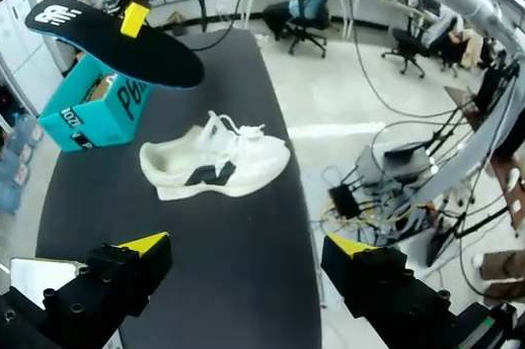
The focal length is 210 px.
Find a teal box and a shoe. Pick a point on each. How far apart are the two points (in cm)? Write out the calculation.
Teal box: at (79, 124), depth ≈ 42.0 cm
Shoe: at (230, 160), depth ≈ 38.1 cm
Difference in the image plane ≈ 40.9 cm
Depth difference = 42.0 - 38.1 = 3.9 cm
Straight-line distance = √(difference in the image plane² + depth difference²) = √(40.9² + 3.9²) = 41.1 cm
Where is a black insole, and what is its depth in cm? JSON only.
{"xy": [153, 58], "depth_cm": 21.0}
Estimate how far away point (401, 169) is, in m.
0.903
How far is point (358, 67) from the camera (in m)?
2.050
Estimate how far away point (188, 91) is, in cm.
62.0
